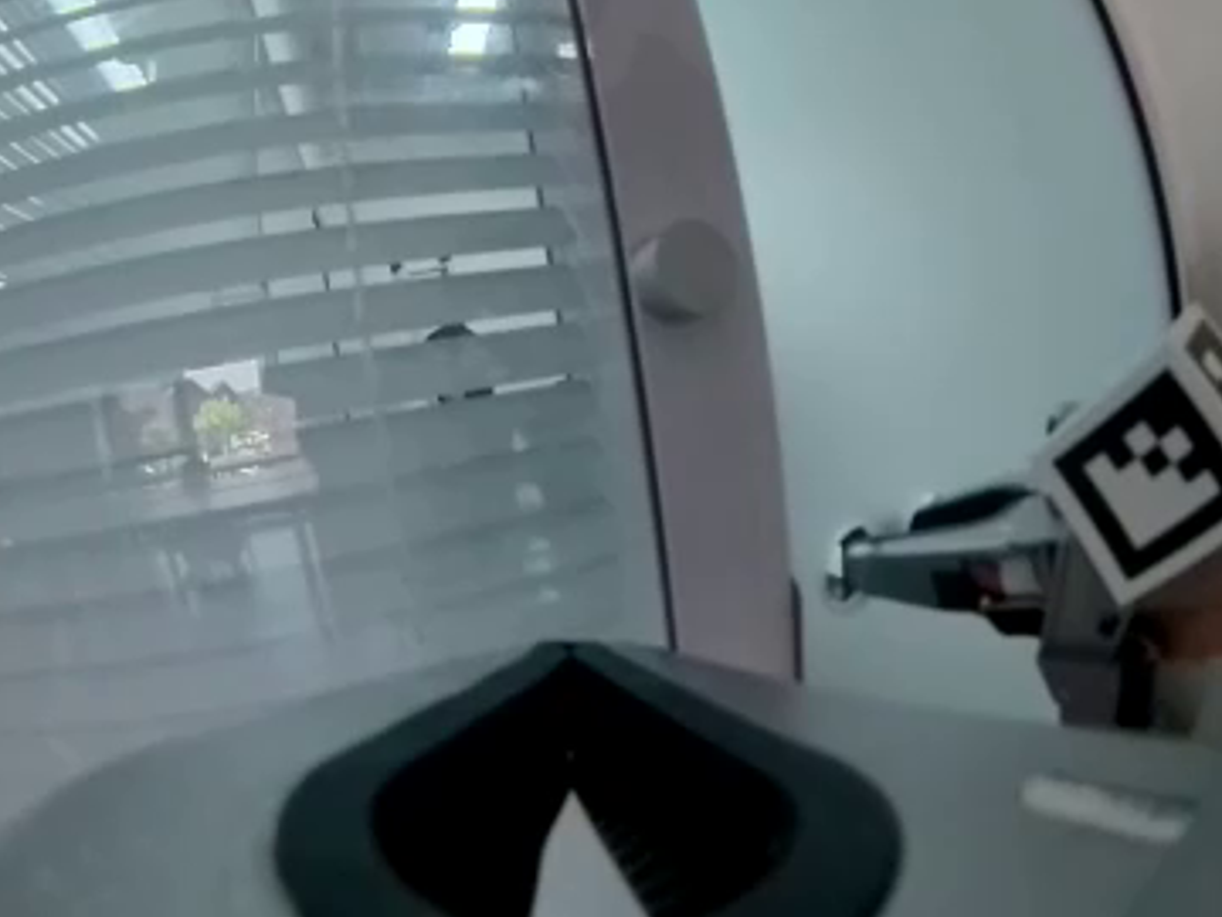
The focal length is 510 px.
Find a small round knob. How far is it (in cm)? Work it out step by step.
Pixel: (683, 276)
Opposite edges: (664, 232), (706, 317)
Apparent size = √((706 − 664)² + (317 − 232)²) = 95 px
Physical size ≈ 3.0 cm
Depth = focal length × physical size ÷ apparent size = 510 × 3.0 ÷ 95 = 16.1 cm
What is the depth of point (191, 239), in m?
0.131
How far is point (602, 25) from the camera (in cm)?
15.7
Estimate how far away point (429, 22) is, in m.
0.149
